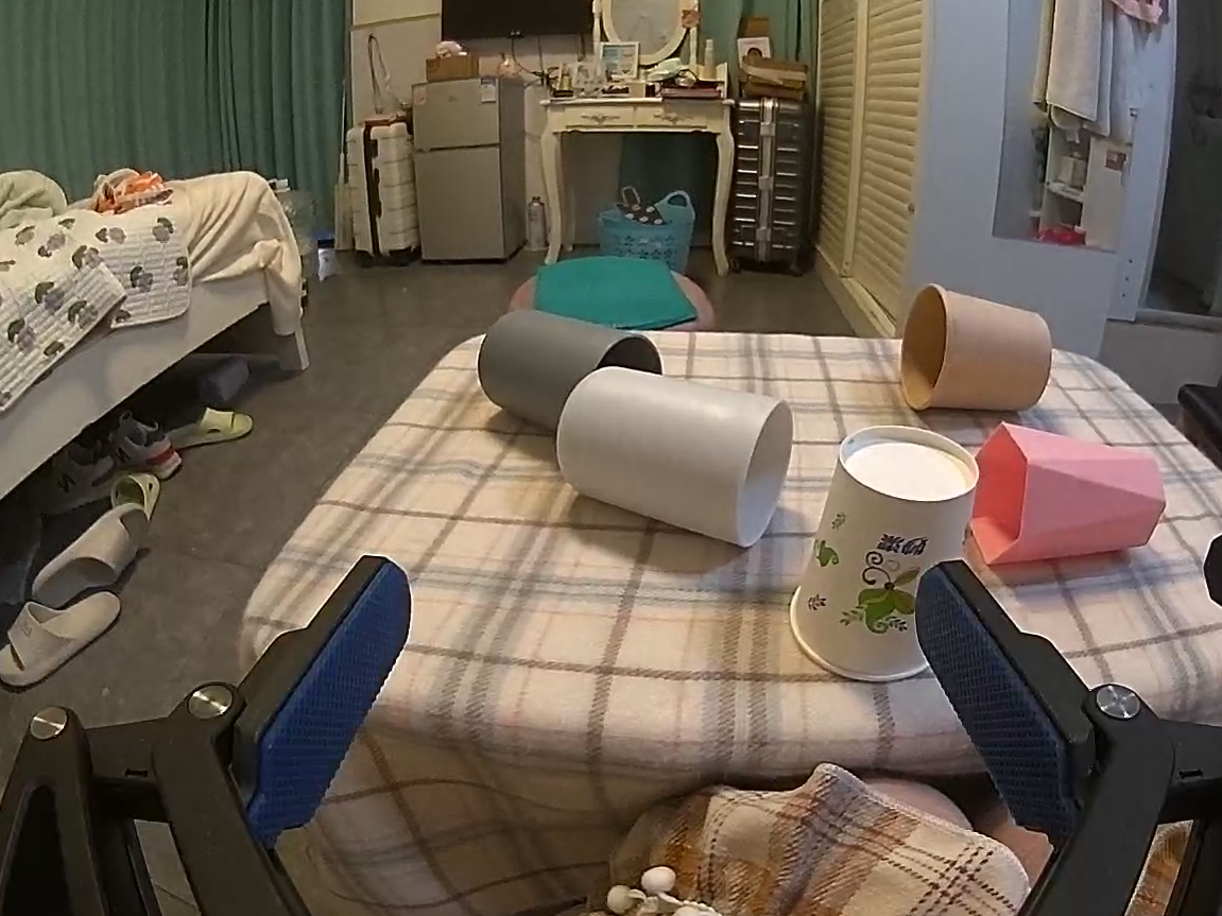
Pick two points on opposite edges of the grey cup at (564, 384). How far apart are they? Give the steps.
Real size ≈ 6.8 cm
Edges: (554, 432), (579, 321)
Size in the image = √((579 − 554)² + (432 − 321)²) = 114 px
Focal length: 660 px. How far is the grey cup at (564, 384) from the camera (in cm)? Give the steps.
Depth = focal length × real size / size in the image = 660 × 6.8 / 114 = 39.4 cm
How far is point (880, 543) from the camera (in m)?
0.212
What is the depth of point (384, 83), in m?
2.788
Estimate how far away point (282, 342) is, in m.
1.640
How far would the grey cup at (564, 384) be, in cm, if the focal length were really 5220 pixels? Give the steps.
Depth = focal length × real size / size in the image = 5220 × 6.8 / 114 = 311.4 cm
